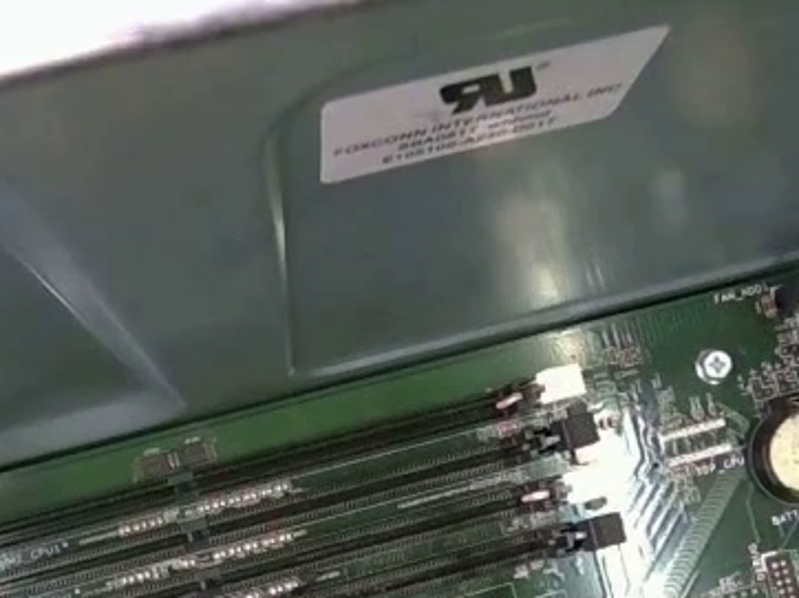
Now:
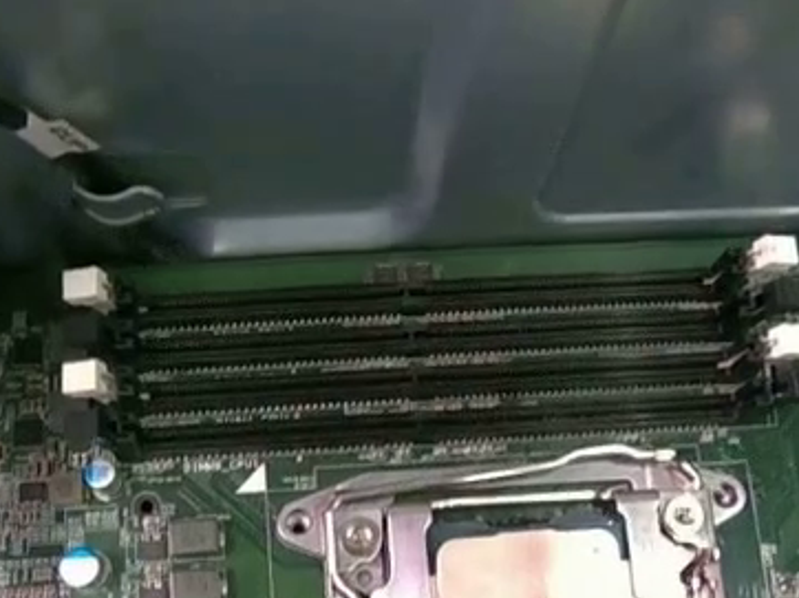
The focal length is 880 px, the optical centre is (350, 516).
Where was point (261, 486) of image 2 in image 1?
out of view
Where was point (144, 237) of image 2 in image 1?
out of view
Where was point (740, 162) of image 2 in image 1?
[503, 304]
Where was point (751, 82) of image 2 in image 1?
[480, 274]
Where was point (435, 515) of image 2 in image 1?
out of view
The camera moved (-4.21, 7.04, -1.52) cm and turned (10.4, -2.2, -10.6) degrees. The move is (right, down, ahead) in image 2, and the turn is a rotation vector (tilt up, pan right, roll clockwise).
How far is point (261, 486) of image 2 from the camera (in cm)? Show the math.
In image 1: out of view, so can't triangulate
Depth ≈ 18.9 cm
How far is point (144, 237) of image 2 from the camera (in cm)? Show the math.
In image 1: out of view, so can't triangulate
Depth ≈ 19.2 cm
